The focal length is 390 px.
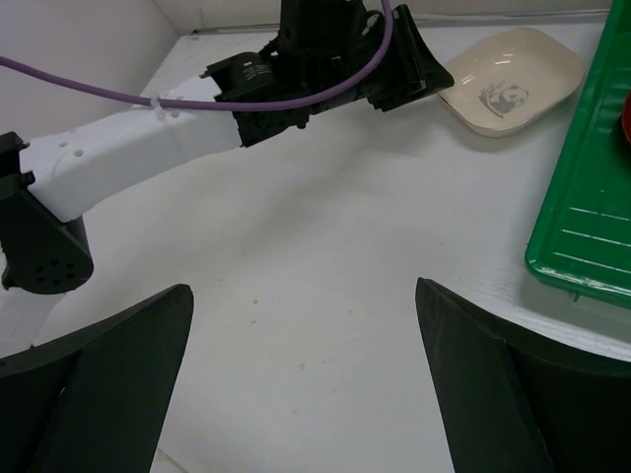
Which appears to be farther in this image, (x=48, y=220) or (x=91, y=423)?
(x=48, y=220)

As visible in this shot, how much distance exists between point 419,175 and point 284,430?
1.107ft

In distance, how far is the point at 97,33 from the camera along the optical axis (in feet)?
2.63

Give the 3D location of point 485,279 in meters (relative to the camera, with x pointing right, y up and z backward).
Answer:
(0.176, -0.042, -0.407)

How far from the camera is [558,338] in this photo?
360 millimetres

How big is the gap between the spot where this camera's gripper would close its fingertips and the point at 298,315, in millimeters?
331

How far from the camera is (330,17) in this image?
0.33 meters

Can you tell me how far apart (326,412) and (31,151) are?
370 millimetres

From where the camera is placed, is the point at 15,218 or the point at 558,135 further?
the point at 558,135

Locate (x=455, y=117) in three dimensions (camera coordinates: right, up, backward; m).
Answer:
(0.180, 0.159, -0.507)

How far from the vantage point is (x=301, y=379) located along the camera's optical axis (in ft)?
1.43

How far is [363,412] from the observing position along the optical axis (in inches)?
15.64

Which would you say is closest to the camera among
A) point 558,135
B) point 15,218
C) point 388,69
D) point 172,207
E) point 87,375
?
point 87,375

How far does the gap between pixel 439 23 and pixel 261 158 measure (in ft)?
1.13

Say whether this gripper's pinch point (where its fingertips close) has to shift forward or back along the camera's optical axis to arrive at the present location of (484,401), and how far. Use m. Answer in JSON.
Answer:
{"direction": "back", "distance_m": 0.060}

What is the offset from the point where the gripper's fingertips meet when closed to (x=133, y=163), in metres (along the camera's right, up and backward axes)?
(-0.155, 0.086, -0.188)

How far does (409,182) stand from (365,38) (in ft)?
0.59

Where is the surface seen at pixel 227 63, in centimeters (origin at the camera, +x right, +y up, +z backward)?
(-8.5, 16.5, -36.3)

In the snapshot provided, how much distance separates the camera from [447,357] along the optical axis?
4.53 inches

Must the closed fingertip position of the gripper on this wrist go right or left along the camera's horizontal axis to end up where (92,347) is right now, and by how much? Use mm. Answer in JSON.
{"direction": "left", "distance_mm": 45}

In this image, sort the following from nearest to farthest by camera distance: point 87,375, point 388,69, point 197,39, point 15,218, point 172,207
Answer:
1. point 87,375
2. point 15,218
3. point 388,69
4. point 172,207
5. point 197,39

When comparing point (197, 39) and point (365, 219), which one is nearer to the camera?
point (365, 219)

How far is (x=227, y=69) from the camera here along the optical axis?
0.36 metres

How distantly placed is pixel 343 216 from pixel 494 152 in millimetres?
198

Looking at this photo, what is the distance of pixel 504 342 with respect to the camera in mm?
85

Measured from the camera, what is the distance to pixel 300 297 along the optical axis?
1.576 ft

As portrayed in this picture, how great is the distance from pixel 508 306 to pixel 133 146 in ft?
1.25
